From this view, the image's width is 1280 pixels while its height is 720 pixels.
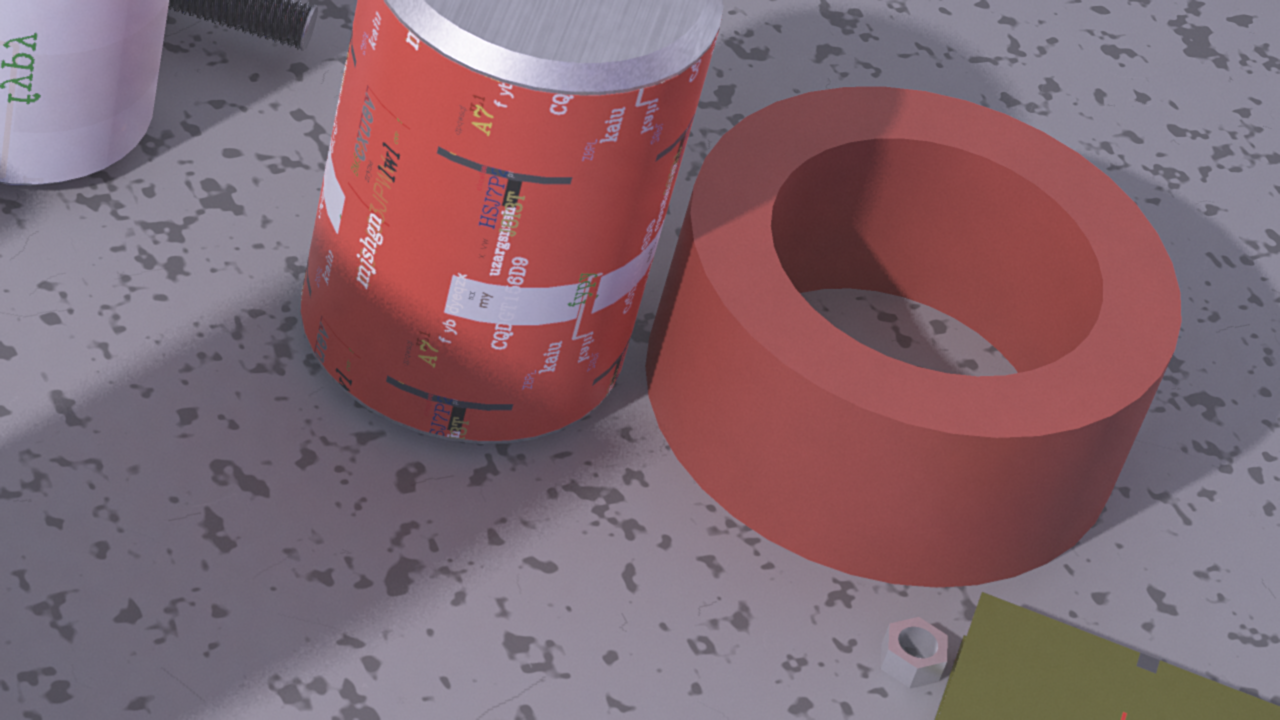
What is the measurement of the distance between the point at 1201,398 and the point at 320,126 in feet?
0.72

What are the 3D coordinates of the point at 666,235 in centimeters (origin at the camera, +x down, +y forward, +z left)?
(-3.0, 81.2, -0.6)

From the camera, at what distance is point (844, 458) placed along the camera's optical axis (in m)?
0.72

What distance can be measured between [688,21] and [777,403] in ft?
0.28

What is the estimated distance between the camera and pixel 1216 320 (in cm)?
83.2

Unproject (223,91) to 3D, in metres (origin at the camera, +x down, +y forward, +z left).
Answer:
(-0.064, 0.815, 0.100)

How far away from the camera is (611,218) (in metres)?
0.71

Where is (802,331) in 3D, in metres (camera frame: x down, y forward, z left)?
(-0.006, 0.726, -0.035)

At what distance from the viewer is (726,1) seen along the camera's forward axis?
881 millimetres

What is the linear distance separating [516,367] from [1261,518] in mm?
182

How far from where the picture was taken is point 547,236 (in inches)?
27.65

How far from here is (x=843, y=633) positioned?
73.2cm

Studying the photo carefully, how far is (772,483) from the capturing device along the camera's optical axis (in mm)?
737

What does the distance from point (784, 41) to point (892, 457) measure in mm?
186

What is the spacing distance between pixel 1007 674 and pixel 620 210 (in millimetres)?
126

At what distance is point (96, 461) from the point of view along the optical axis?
0.72 metres

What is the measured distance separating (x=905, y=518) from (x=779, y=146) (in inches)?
3.68

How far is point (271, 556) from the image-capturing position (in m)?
0.71
